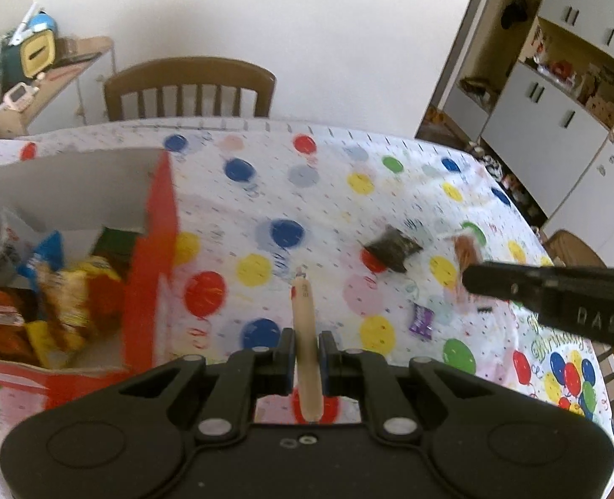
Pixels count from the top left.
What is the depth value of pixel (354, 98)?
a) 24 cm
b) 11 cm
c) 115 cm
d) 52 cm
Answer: c
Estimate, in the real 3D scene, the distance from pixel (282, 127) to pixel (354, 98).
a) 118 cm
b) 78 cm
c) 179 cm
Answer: b
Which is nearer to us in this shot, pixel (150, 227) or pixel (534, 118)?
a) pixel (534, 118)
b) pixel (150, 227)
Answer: b
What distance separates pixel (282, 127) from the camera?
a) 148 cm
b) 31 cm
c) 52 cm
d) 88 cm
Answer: c
